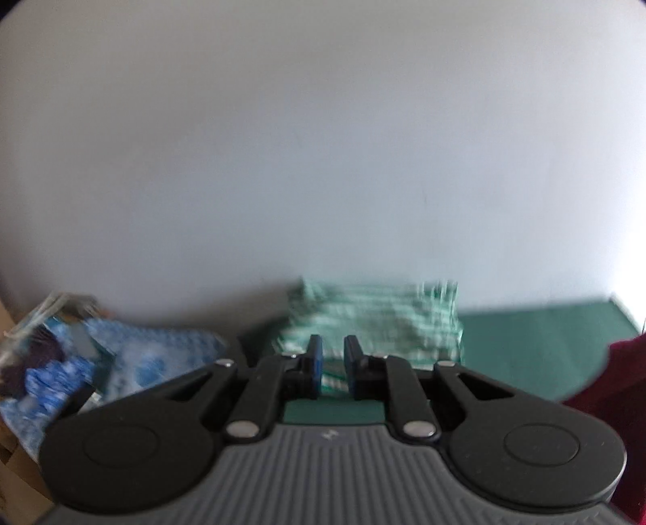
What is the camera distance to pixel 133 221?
465mm

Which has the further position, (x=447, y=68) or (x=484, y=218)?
(x=484, y=218)

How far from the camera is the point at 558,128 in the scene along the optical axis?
318mm

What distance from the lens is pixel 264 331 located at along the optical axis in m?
0.57

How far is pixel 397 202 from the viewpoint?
42.6 centimetres

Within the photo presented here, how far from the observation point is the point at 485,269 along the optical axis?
1.536 ft

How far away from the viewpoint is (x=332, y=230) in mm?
460

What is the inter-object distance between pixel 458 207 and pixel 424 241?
7.9 centimetres

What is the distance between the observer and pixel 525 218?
1.346ft

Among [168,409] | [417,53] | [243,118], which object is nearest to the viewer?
[168,409]

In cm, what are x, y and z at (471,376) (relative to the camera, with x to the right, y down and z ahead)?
(4.6, 3.4, 8.2)

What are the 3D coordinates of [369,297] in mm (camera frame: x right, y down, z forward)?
(60, 39, 411)

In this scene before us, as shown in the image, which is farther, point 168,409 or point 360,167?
point 360,167

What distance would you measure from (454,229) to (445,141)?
14.0 centimetres

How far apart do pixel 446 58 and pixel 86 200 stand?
675 millimetres

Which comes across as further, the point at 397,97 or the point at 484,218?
the point at 484,218

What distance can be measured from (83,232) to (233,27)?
506 mm

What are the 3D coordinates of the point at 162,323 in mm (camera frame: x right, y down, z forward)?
(-375, 122, 599)

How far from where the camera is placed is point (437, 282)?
1.600ft

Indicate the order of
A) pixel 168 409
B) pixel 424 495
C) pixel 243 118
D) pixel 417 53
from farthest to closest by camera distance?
1. pixel 243 118
2. pixel 417 53
3. pixel 168 409
4. pixel 424 495

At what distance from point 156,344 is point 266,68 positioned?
0.51 m

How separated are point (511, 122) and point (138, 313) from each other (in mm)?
820

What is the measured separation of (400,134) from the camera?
37.2cm
